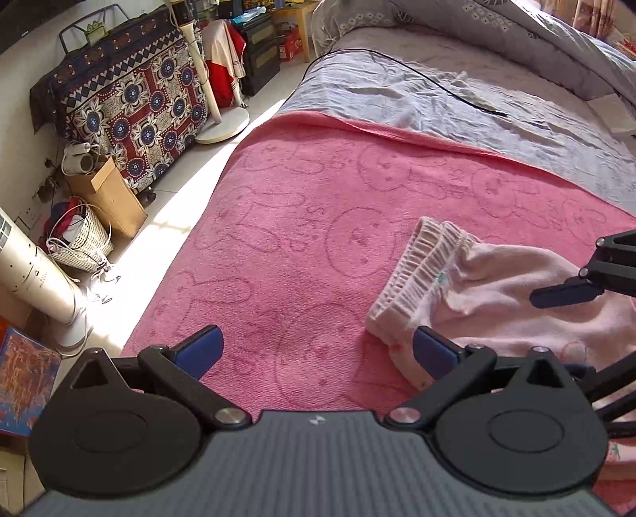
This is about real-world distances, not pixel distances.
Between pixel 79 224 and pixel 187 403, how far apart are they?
1.010 meters

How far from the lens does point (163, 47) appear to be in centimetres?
81.6

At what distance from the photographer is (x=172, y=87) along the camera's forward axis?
963mm

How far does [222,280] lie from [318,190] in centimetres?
12.1

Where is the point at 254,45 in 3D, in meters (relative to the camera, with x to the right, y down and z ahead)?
(-0.348, -1.145, 1.270)

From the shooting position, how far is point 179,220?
3.243ft

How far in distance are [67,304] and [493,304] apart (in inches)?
43.73

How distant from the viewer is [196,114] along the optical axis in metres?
1.167

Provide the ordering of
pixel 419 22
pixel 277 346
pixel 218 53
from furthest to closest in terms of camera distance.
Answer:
pixel 218 53, pixel 419 22, pixel 277 346

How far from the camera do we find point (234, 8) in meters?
1.023

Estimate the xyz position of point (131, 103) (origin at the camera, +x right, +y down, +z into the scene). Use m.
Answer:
(-0.686, -0.565, 0.817)

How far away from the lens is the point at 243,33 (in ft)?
3.763

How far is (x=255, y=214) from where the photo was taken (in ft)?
0.810

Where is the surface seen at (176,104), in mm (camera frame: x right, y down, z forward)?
(-604, -646, 1027)

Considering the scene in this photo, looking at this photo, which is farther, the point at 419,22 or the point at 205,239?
the point at 419,22

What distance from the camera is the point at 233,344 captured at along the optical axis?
7.33 inches

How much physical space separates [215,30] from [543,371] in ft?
5.113

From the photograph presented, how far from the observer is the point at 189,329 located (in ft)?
0.616

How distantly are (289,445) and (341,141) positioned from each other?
0.306 metres

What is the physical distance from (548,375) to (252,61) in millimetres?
1716

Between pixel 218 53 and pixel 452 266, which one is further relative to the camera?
pixel 218 53

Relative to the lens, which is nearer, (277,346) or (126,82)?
(277,346)

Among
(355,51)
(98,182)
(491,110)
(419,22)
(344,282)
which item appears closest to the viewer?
(344,282)
